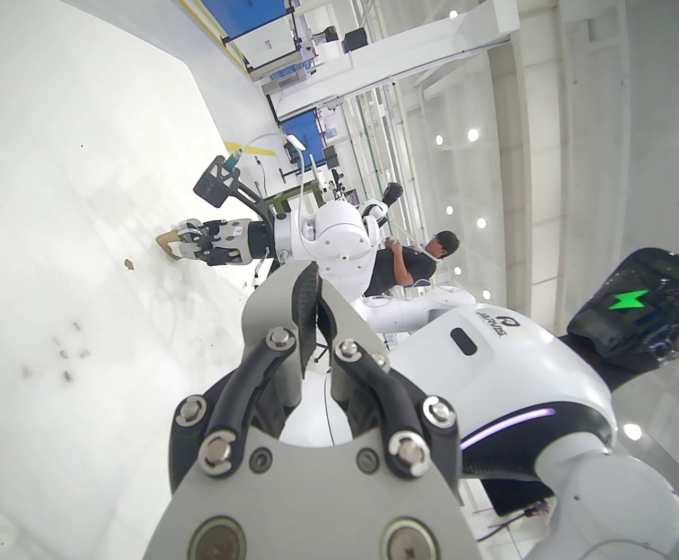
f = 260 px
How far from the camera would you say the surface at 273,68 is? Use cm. About 430.5 cm.
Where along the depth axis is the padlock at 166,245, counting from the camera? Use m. Around 0.373 m.
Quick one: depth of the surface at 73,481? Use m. Close to 0.178 m.
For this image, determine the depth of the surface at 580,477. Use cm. Approximately 27.0 cm.
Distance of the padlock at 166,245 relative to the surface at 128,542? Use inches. Looks like 13.4 in.
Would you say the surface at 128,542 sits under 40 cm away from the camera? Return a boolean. true
